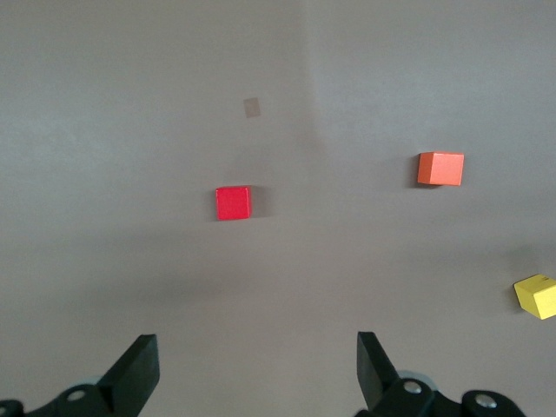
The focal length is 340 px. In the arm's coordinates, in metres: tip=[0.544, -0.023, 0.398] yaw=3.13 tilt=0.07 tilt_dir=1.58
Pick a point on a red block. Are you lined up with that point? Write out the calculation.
Red block: at (232, 199)
Going straight down, the gripper lands at: (274, 212)
Error right in the image ≈ -0.063 m
Error up in the image ≈ 0.029 m
Image right, in the arm's axes = (cos(yaw), sin(yaw)) = (cos(3.13), sin(3.13)) = (-1.000, 0.012)
Image up, in the arm's axes = (-sin(yaw), cos(yaw)) = (-0.012, -1.000)
Move = error right * image right + error up * image up = -0.063 * (-1.000, 0.012) + 0.029 * (-0.012, -1.000) = (0.063, -0.030) m
Goal = tip + move = (0.544, -0.023) + (0.063, -0.030) = (0.607, -0.053) m
Length of the move = sqrt(0.063^2 + (-0.030)^2) = 0.070 m
Lined up (within 0.02 m)? 0.070 >= 0.02, so no
